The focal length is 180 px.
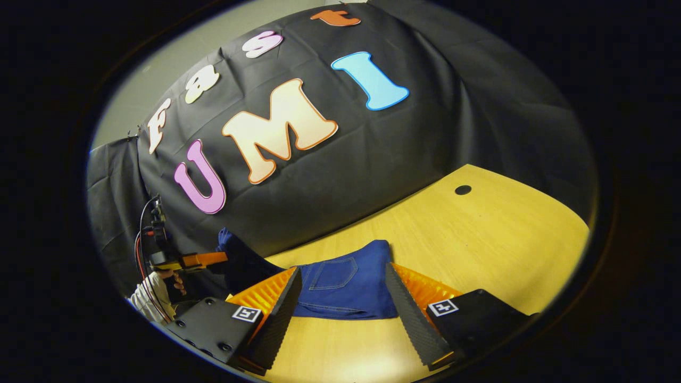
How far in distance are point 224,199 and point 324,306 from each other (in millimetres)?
570

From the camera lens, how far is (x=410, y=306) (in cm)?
7.5

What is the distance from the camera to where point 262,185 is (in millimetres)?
565

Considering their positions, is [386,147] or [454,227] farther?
[386,147]

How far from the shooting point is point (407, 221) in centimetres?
48.7

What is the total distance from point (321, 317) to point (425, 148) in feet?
2.131

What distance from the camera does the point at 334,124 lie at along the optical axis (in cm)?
51.0

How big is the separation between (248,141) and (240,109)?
16.6 cm

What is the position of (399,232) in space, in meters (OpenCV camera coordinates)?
(0.169, 0.120, 0.463)

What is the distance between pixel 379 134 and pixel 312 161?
9.56 inches

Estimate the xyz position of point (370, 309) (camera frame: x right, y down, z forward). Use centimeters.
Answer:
(5.1, 23.1, 23.5)

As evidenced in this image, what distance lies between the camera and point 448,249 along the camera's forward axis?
30.0 cm

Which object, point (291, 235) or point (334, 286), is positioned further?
point (291, 235)

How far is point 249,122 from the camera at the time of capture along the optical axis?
0.500 m

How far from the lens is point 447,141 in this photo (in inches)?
20.67

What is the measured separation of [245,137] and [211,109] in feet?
0.961

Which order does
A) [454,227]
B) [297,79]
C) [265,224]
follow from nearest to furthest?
[454,227], [297,79], [265,224]

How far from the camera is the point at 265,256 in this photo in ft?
2.409

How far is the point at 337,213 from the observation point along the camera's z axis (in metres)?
0.625

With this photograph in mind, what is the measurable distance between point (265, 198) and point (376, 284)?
0.494 metres

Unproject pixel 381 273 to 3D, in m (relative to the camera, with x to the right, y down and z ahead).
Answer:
(0.085, 0.188, 0.320)

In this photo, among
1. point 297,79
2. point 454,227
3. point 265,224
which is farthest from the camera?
point 265,224

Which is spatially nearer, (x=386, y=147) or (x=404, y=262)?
(x=404, y=262)
